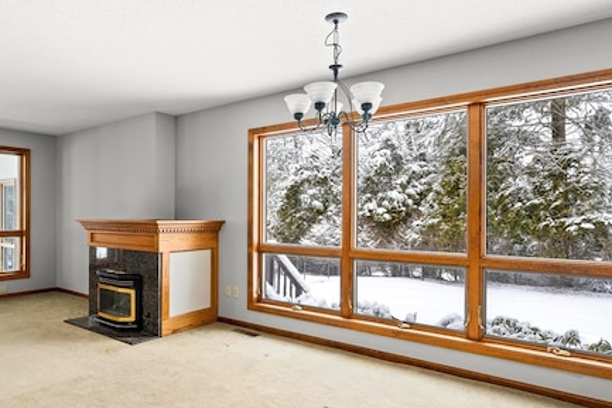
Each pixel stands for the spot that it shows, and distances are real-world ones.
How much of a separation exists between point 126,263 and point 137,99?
1.85 m

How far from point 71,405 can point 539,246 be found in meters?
3.50

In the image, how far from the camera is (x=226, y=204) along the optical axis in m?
4.94

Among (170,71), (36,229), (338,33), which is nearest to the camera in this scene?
(338,33)

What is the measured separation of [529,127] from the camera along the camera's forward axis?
138 inches

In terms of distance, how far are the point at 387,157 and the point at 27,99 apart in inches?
155

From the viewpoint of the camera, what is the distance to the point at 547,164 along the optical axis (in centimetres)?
341

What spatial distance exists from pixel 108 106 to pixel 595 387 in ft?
17.1

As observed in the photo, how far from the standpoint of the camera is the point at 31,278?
20.2ft

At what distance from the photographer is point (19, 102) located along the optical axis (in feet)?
14.8

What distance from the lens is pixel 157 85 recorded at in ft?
13.6

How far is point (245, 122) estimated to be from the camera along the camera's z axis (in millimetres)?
4813

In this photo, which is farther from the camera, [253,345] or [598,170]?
[253,345]

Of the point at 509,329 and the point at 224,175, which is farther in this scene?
the point at 224,175

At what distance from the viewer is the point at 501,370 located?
3418 millimetres

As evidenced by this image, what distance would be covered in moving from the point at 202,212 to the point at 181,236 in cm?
67

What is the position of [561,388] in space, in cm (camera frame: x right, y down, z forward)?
(174, 129, 321)

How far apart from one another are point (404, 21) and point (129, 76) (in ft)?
8.07

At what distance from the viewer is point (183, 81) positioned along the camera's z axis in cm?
404

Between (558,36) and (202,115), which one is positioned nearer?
(558,36)

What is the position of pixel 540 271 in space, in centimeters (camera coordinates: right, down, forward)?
(168, 50, 337)

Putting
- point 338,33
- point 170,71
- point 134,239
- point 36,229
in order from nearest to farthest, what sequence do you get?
point 338,33, point 170,71, point 134,239, point 36,229

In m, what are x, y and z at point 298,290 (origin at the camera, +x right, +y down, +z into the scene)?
(-0.10, 0.92, 4.58)
